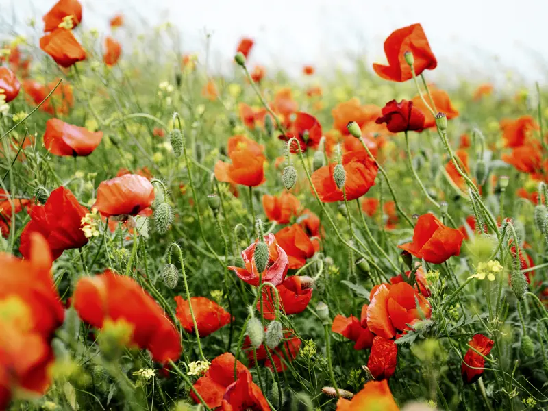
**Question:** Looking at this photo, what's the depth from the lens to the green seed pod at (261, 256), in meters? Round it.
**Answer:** Maybe 0.56 m.

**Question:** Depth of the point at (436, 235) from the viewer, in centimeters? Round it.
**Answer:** 58 cm.

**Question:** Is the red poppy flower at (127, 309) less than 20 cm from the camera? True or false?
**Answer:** false

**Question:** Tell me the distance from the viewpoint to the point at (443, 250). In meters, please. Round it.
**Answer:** Depth: 0.58 m.

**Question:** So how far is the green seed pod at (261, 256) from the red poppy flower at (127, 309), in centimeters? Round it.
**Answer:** Close to 16 cm.

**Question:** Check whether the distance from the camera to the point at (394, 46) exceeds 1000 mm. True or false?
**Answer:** false

